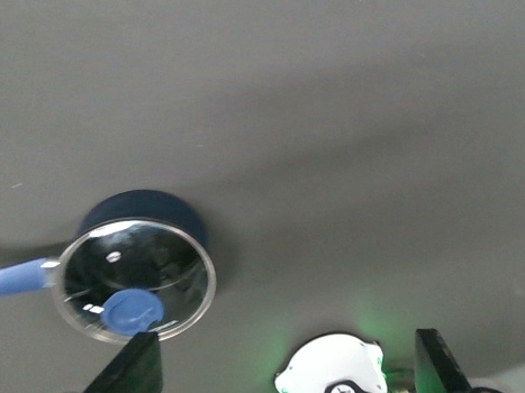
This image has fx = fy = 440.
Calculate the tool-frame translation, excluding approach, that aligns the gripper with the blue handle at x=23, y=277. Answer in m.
left 0.310 meters, down 0.056 meters
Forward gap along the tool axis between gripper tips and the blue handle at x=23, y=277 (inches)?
11.8 inches
